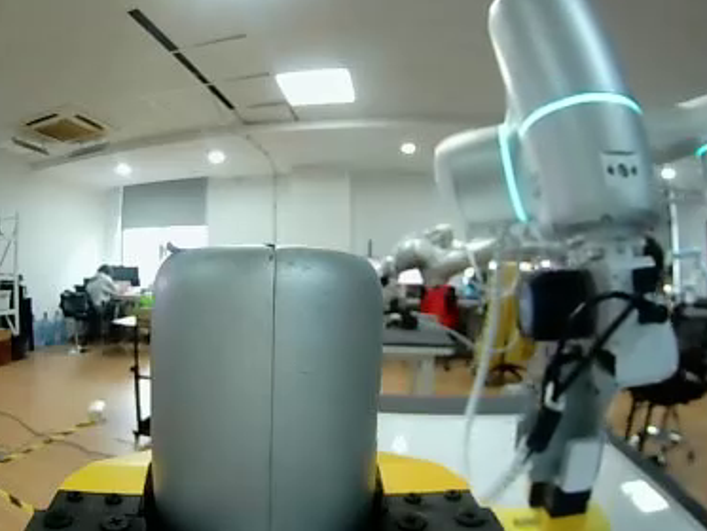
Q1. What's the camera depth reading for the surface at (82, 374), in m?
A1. about 3.15 m

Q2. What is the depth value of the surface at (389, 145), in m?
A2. about 4.50 m

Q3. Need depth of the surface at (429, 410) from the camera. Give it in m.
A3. about 0.71 m

